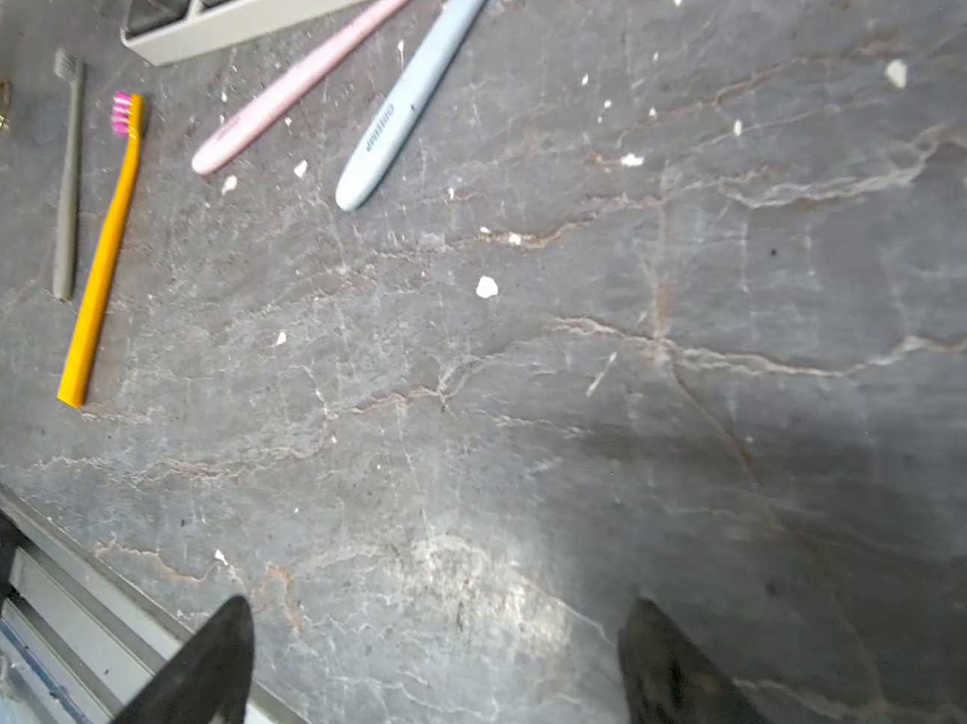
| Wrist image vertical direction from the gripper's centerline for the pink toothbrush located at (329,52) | Up. |
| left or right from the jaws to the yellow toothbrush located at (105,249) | Left. |
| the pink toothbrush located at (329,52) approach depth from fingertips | 0.18 m. |
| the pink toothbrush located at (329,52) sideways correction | 0.05 m left. |
